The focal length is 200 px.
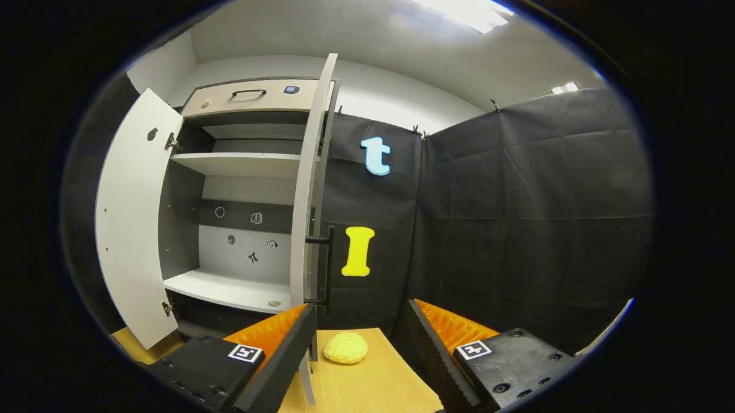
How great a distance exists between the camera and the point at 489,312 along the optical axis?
0.612 meters

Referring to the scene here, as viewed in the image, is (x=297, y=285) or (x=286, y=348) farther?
(x=297, y=285)

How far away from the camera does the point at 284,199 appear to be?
2.417 ft

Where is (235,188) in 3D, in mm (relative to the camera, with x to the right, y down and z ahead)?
(-524, -88, 670)

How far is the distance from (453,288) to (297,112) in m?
1.034

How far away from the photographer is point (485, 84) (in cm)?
195.5

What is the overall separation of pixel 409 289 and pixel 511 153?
3.346 ft

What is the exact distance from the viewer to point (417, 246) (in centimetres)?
114.6

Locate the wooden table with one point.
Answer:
[381,389]

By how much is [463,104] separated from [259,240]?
3.174 m

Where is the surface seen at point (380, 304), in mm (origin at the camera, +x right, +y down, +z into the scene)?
(87, 681, 1086)

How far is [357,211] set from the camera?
1114 millimetres

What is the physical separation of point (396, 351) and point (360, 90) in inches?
92.98

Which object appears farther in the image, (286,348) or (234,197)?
(234,197)

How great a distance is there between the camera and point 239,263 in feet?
2.109

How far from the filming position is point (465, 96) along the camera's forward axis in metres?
2.397

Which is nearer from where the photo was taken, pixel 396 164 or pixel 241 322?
pixel 241 322

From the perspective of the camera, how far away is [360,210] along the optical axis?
1119 millimetres
